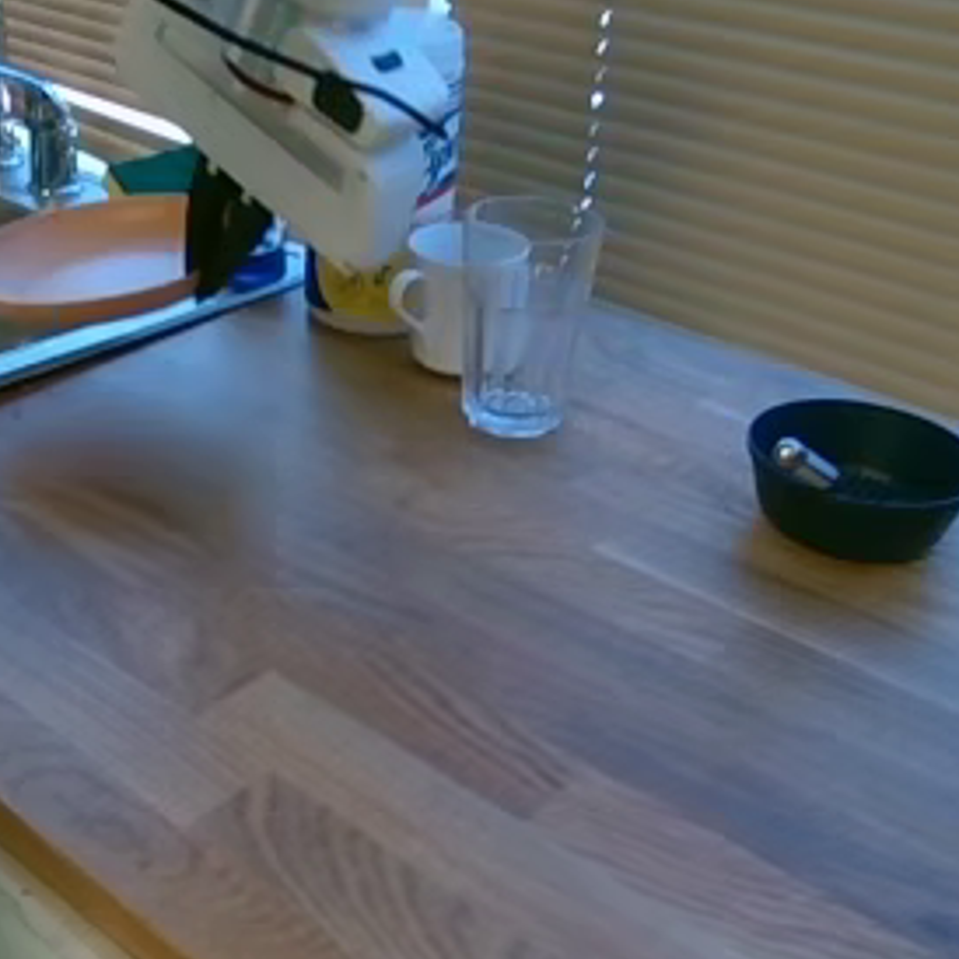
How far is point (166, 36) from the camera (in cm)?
74.7
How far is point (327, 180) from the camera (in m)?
0.709
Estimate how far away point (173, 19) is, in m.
0.738
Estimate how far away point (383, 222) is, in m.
0.696
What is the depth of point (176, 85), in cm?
75.3
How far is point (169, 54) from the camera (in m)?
0.747
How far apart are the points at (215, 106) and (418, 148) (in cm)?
11.9
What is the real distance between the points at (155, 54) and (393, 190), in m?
0.168
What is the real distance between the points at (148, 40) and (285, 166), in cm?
11.0
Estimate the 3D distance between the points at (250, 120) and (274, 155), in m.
0.023
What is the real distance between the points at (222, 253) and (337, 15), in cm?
17.5
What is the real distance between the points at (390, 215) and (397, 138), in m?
0.043
